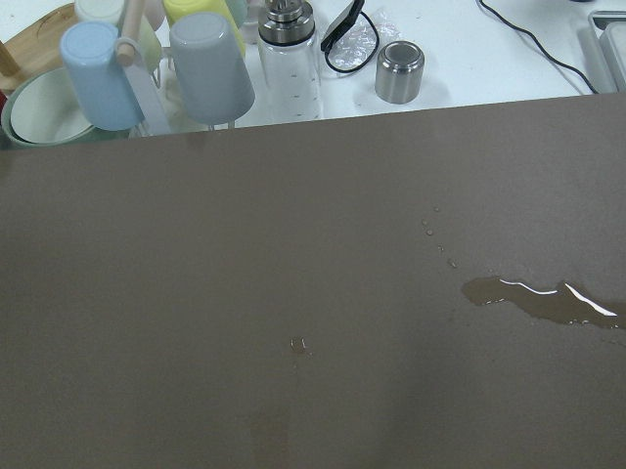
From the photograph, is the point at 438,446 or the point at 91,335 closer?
the point at 438,446

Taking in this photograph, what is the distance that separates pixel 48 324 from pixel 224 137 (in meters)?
0.208

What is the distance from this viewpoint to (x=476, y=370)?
297 millimetres

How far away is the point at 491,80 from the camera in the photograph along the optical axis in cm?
58.7

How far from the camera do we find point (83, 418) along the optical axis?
29.3 cm

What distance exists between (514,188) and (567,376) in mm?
152

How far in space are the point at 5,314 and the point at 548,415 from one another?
0.380 m

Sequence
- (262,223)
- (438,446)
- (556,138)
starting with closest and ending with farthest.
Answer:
(438,446)
(262,223)
(556,138)

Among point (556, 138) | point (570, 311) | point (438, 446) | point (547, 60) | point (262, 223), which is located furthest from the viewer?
point (547, 60)

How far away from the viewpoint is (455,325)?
0.314m

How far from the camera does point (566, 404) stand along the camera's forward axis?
11.17 inches

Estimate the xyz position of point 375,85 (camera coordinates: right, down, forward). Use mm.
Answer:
(79, -195, 584)

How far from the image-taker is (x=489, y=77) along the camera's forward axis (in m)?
0.590

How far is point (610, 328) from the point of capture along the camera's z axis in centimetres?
30.7

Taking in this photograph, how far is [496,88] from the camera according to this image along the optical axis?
22.79 inches

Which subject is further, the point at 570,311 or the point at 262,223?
the point at 262,223

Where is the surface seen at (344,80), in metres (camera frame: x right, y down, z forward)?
(0.041, -0.206, 0.597)

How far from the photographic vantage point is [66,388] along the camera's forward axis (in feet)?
0.996

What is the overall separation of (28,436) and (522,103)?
468 millimetres

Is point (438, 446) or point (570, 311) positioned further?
point (570, 311)

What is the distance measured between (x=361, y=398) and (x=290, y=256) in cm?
11.5

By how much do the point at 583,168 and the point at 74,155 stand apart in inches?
17.37

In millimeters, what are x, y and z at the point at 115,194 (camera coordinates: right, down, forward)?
(-168, -36, 386)
